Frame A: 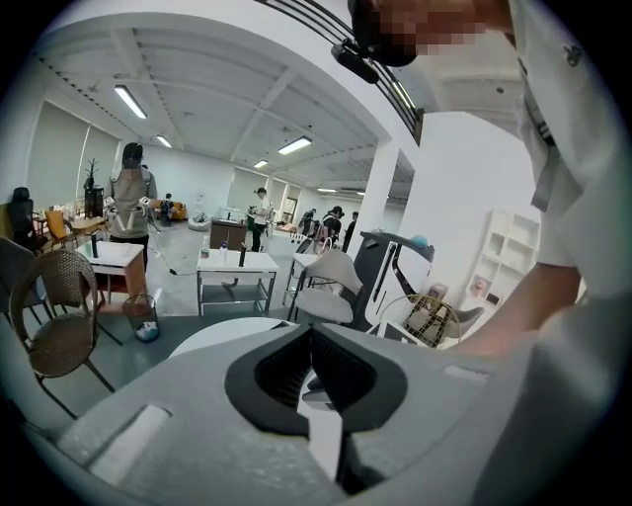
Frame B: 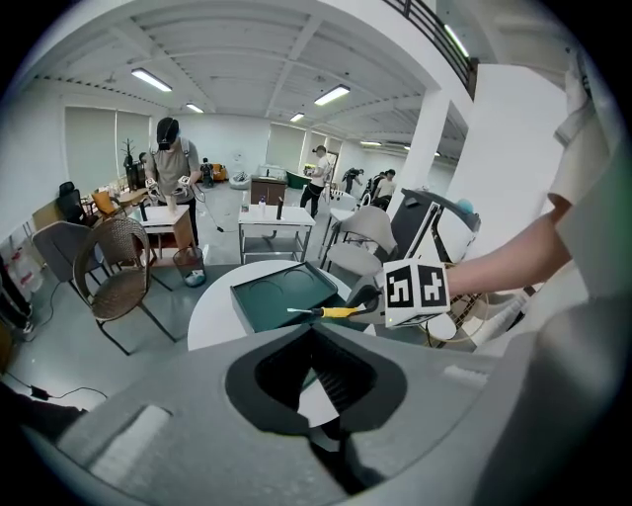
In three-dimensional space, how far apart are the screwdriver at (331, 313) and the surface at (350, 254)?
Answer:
The screwdriver at (331, 313) and the surface at (350, 254) are 0.93 meters apart.
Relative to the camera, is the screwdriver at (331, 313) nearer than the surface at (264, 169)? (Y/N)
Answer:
Y.
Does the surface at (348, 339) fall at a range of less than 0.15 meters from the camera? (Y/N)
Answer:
Y.
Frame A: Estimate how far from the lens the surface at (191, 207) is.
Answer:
The image puts the surface at (191, 207) at a depth of 4.71 meters.
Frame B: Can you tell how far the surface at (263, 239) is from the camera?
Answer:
From the look of it, the surface at (263, 239) is 1.66 meters from the camera.
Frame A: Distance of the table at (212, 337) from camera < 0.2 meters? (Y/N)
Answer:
N.
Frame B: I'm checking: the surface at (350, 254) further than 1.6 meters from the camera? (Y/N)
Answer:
N.
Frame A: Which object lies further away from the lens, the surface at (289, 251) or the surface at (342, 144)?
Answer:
Seen from the camera, of the surface at (289, 251) and the surface at (342, 144) the further one is the surface at (289, 251).
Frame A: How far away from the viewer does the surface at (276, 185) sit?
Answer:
From the lens, the surface at (276, 185) is about 5.10 meters away.
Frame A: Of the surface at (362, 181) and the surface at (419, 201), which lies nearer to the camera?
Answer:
Looking at the surface at (362, 181) and the surface at (419, 201), what sits nearer the lens is the surface at (419, 201).
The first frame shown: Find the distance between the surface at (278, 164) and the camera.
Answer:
From the look of it, the surface at (278, 164) is 4.87 meters from the camera.
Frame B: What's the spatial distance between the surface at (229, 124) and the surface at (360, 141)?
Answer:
Measured point to point, the surface at (229, 124) and the surface at (360, 141) are 5.21 meters apart.
